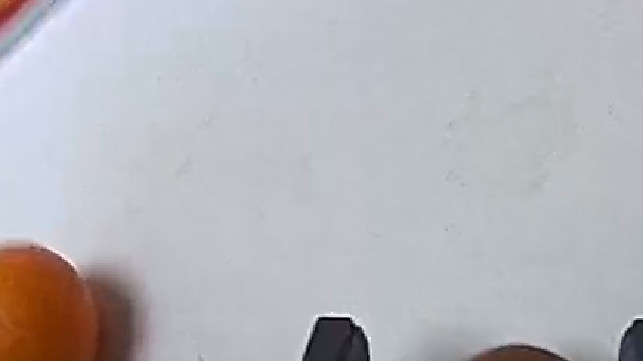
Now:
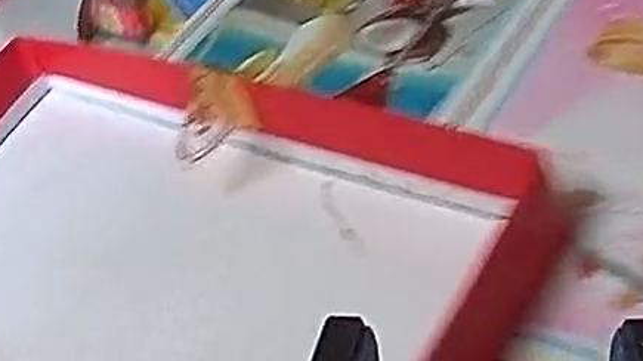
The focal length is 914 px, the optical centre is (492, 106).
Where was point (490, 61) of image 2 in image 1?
out of view
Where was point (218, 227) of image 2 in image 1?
out of view
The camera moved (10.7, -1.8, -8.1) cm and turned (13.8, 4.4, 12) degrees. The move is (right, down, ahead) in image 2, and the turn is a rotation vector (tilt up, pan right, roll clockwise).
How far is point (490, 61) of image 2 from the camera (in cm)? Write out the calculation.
In image 1: out of view, so can't triangulate
Estimated depth ≈ 28.6 cm
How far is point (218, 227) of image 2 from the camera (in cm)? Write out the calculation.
In image 1: out of view, so can't triangulate
Estimated depth ≈ 26.1 cm
